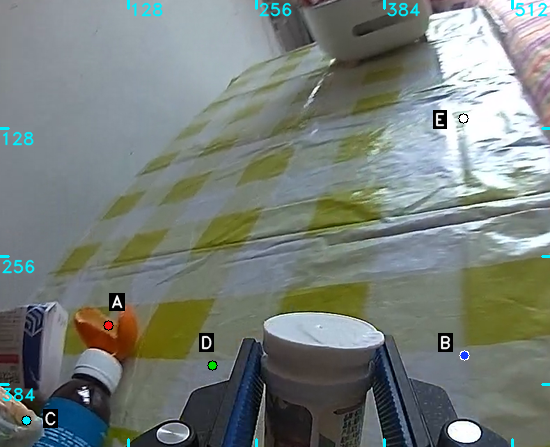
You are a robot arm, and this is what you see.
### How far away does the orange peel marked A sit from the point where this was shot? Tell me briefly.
About 11.6in from the camera.

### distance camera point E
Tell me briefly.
Somewhere near 15.0in.

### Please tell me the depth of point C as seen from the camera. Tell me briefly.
Depth: 6.2in.

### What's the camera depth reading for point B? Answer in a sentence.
I'd say 7.3in.

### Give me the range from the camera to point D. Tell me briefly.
Approximately 10.0in.

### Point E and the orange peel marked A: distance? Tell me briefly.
Best guess: 14.4in.

